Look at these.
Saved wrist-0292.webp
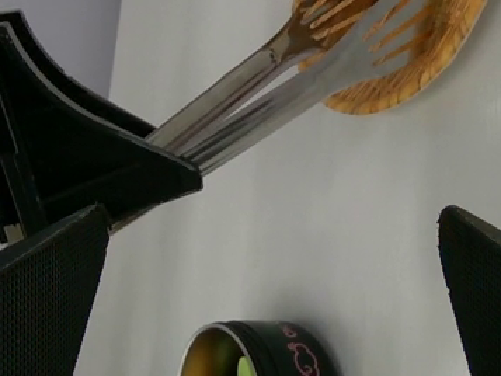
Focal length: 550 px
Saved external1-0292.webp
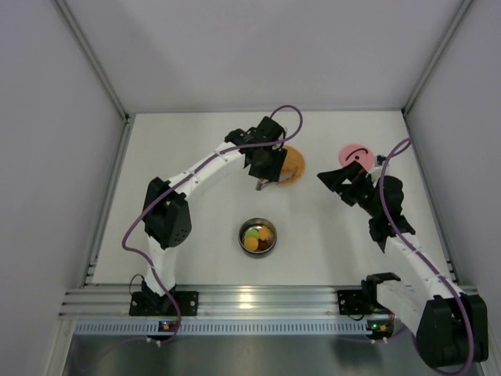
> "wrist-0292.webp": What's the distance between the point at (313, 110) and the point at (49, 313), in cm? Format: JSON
{"estimate_cm": 32.6}
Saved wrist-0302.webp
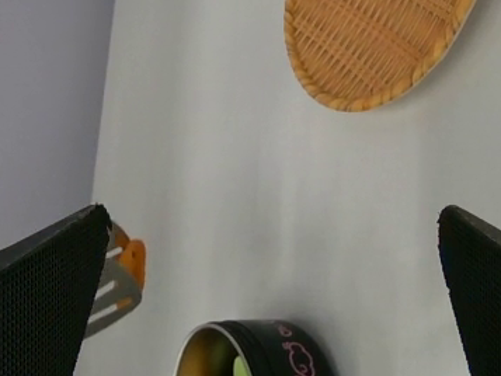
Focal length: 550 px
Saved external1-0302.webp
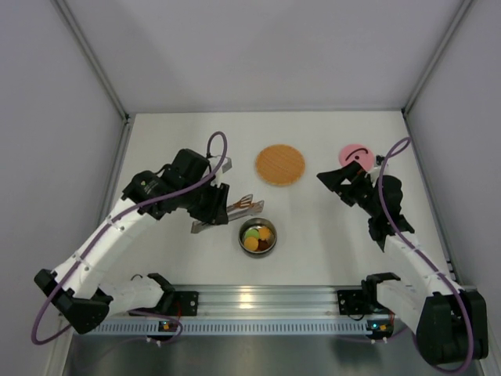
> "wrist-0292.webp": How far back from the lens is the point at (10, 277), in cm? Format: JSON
{"estimate_cm": 10.0}
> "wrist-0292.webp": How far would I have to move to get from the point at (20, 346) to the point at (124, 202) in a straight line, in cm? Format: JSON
{"estimate_cm": 16.9}
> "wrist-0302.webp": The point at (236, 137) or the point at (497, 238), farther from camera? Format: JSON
{"estimate": "point at (236, 137)"}
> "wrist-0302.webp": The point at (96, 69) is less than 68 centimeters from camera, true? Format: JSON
{"estimate": false}
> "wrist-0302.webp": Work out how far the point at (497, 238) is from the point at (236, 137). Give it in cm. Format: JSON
{"estimate_cm": 39.4}
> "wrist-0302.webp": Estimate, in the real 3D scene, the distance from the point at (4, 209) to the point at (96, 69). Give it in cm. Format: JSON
{"estimate_cm": 26.2}
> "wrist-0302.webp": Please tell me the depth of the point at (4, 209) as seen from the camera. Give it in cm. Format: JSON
{"estimate_cm": 84.4}
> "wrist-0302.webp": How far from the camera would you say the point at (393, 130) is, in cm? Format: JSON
{"estimate_cm": 33.8}
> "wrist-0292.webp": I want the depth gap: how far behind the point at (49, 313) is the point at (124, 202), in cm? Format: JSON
{"estimate_cm": 15.5}
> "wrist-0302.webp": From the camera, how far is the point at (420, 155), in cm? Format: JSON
{"estimate_cm": 31.8}
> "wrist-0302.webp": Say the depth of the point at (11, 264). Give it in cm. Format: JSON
{"estimate_cm": 10.4}
